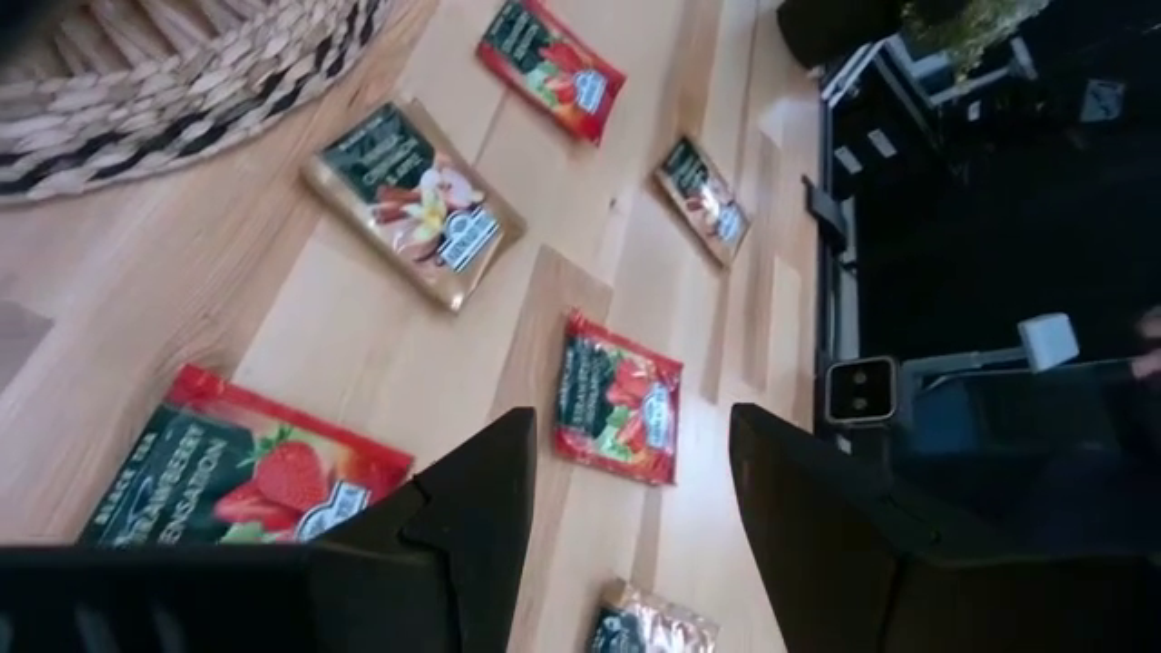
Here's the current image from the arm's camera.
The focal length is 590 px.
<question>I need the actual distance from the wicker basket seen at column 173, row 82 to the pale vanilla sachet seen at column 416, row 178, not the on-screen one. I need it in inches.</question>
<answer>about 3.2 inches</answer>
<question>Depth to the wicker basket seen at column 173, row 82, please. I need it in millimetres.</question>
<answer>about 183 millimetres</answer>
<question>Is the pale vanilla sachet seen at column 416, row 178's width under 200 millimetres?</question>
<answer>yes</answer>
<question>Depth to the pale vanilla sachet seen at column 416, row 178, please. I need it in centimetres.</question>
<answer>about 23.2 centimetres</answer>
